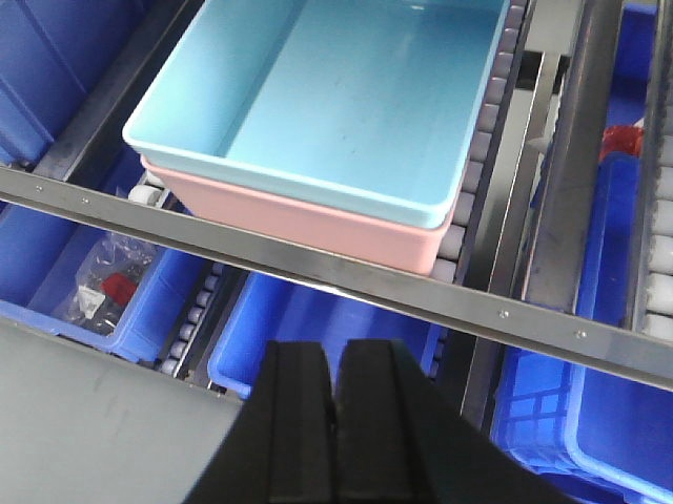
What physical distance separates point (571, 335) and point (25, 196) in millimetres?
535

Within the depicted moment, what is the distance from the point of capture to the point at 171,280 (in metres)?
0.943

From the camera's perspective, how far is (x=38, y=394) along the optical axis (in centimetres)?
106.6

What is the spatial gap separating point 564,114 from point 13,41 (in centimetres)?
50.1

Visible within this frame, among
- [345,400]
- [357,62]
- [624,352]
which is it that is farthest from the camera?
[357,62]

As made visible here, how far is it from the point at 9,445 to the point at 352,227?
101.4 cm

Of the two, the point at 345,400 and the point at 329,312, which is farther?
the point at 329,312

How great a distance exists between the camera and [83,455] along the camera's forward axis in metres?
1.014

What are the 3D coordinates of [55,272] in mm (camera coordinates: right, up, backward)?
(-560, -77, -1046)

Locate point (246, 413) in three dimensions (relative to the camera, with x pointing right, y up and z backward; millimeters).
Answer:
(-15, -30, -89)

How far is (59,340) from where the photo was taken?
1043 mm

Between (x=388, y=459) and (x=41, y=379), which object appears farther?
(x=41, y=379)

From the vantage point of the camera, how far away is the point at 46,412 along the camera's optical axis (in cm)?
105.1

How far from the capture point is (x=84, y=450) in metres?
1.017

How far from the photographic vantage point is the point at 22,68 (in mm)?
477

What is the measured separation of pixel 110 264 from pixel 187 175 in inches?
26.98

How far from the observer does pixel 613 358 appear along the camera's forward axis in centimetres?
42.5

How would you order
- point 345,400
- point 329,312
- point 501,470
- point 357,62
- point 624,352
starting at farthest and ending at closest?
point 329,312 > point 357,62 > point 624,352 > point 345,400 > point 501,470

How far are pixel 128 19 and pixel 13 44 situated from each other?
156mm

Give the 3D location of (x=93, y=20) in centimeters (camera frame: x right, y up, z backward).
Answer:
(-25.0, 22.1, -54.0)

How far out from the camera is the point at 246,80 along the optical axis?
1.662ft

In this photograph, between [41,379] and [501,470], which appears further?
[41,379]

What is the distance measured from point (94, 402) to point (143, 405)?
0.104 meters
